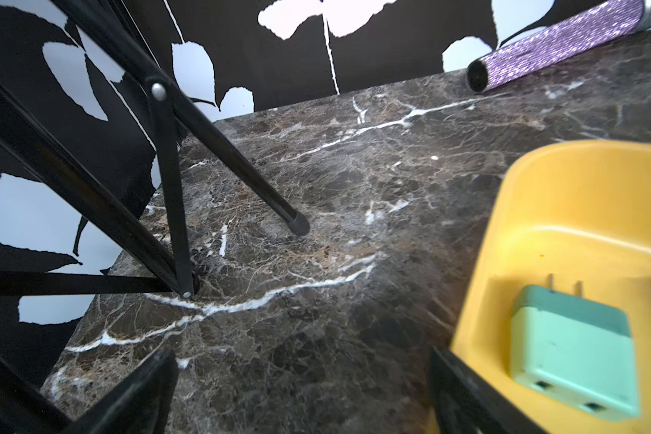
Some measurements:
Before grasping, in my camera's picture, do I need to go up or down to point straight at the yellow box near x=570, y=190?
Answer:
up
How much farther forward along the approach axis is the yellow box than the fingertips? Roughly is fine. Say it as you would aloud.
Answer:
one hundred millimetres
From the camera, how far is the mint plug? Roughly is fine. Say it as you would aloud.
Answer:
one hundred thirty-four millimetres
